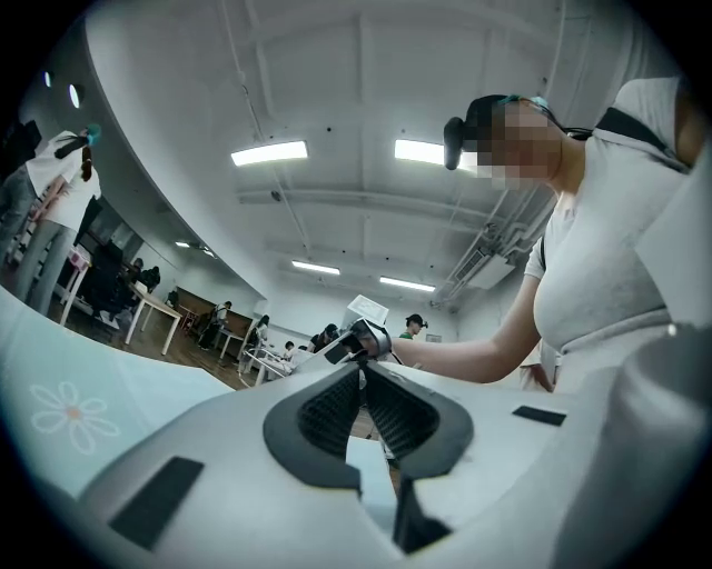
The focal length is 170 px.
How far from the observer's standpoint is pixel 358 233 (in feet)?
12.186

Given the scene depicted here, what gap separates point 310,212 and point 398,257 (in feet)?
7.535

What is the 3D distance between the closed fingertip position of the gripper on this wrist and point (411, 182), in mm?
3052

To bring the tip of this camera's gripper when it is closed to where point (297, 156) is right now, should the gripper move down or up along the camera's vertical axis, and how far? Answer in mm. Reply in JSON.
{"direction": "up", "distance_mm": 1565}

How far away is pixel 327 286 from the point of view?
573.7cm

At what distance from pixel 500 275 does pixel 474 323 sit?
1.663 meters

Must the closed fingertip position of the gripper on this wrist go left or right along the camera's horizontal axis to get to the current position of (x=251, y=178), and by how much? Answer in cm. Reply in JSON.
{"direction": "left", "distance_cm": 219.6}

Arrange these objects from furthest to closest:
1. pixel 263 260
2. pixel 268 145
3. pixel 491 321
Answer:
pixel 263 260 > pixel 491 321 > pixel 268 145

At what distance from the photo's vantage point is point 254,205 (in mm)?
3380

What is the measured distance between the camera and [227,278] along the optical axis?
472.6 cm

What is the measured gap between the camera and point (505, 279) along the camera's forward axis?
3131mm

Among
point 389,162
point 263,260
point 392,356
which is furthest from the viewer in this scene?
point 263,260

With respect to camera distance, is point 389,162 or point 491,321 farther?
point 491,321

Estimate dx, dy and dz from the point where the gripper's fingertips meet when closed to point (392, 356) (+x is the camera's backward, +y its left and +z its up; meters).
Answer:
(-0.125, -0.042, -0.059)

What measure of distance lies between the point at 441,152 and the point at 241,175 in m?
3.641

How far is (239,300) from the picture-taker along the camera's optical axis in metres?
4.562

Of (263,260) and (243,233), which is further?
(263,260)

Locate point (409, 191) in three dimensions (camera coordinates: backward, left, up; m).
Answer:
(-2.627, -0.881, 1.547)

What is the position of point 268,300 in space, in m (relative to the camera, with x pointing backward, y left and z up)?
(-5.119, 2.963, -0.641)

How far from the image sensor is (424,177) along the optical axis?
7.742 feet

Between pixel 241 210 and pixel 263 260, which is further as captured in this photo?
pixel 263 260

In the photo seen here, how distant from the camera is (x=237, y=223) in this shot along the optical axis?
3412 mm

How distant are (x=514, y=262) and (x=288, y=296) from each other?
6.237m

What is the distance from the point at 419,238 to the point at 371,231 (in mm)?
1065

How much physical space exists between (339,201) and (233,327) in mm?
4631

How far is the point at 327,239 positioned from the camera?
159.13 inches

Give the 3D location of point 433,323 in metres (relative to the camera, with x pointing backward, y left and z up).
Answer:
(-5.081, -2.409, -1.387)
